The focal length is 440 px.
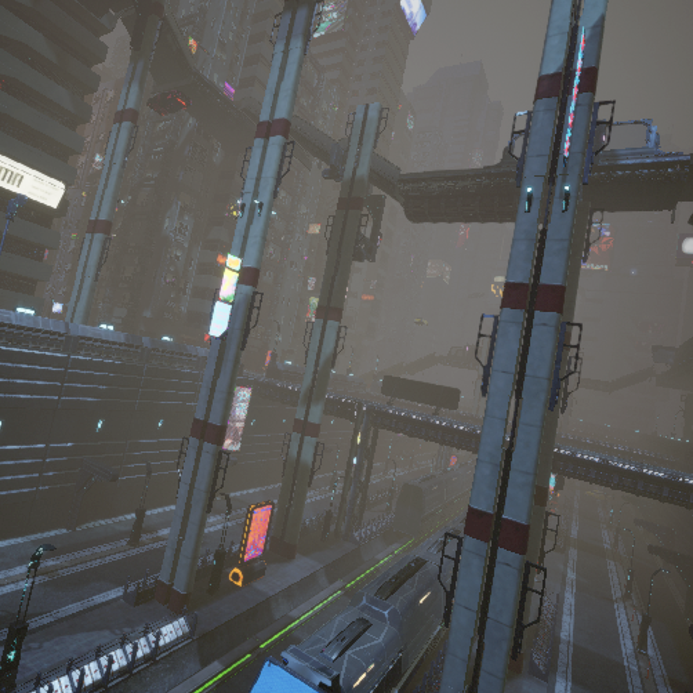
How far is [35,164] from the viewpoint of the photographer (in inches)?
1369

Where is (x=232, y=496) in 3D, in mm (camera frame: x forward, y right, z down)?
(44648, -11640, 15078)

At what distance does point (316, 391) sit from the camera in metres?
34.0

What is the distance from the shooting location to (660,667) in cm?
3012

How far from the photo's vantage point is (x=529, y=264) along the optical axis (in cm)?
1799

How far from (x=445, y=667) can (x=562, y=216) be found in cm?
1790

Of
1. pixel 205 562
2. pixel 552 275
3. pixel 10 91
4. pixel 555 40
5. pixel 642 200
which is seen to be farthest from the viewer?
pixel 10 91

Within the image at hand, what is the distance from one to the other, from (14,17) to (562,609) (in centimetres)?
6221

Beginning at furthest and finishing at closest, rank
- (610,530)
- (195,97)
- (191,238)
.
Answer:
(610,530), (191,238), (195,97)

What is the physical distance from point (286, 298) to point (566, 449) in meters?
47.5

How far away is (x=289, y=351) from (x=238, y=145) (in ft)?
118

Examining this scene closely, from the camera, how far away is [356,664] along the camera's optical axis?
18889 millimetres

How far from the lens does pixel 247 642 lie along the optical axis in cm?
2336

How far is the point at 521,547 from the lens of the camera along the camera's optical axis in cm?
1679

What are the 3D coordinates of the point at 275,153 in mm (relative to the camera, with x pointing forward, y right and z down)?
(25018, -4177, -11215)

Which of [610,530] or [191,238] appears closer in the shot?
[191,238]

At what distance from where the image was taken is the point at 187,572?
23620 mm

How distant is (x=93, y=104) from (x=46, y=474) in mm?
53877

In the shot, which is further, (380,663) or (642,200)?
(642,200)

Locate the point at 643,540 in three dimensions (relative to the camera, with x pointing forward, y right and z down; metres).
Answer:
(63.79, 40.10, 26.16)

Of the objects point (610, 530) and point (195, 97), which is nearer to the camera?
point (195, 97)

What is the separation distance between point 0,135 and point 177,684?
129ft

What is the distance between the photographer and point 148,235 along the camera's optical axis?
1816 inches
